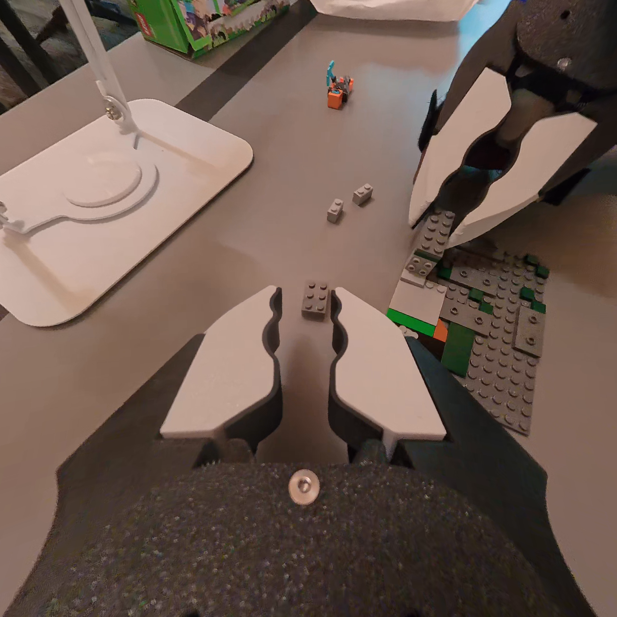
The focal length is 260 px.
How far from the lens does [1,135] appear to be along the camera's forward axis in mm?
253

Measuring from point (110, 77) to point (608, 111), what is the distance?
1.127ft

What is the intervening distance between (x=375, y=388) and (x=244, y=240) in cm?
16.8

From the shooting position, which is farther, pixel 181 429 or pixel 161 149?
pixel 161 149

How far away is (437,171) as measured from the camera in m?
0.167

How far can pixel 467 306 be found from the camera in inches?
6.94

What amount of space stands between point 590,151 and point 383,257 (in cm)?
12.1

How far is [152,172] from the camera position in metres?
0.223

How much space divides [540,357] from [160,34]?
512 mm

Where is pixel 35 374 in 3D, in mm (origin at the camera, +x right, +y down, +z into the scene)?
(-169, 41, 161)

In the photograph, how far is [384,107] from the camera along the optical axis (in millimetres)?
281

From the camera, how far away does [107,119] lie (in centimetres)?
25.9

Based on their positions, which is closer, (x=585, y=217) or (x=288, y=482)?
(x=288, y=482)

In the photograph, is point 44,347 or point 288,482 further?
point 44,347

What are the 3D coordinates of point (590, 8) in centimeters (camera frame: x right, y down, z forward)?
(14.3, -15.2, 13.1)

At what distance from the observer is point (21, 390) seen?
157 mm

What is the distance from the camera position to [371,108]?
0.280m
